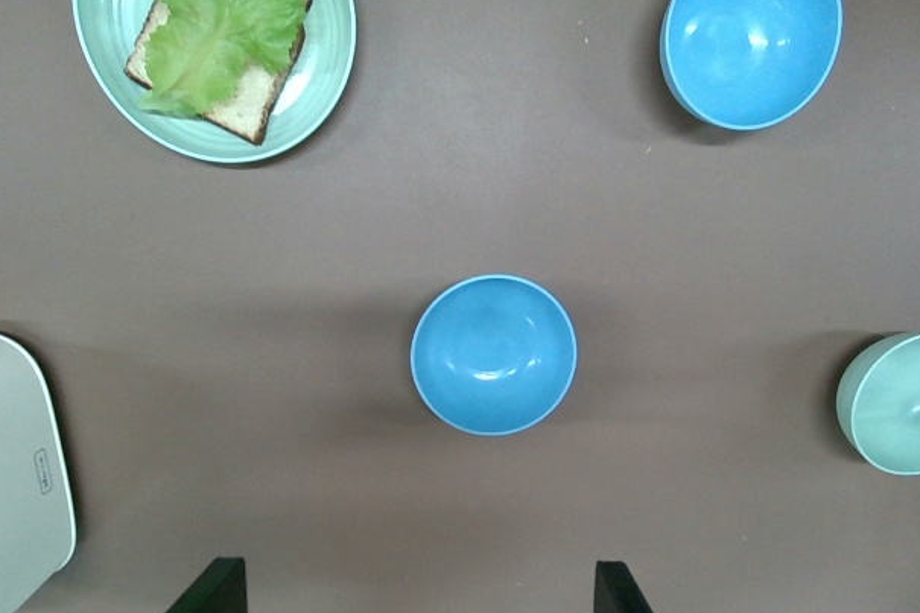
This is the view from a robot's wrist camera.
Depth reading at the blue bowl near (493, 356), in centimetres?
52.2cm
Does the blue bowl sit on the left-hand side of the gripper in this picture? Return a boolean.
false
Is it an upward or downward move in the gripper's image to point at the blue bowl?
up
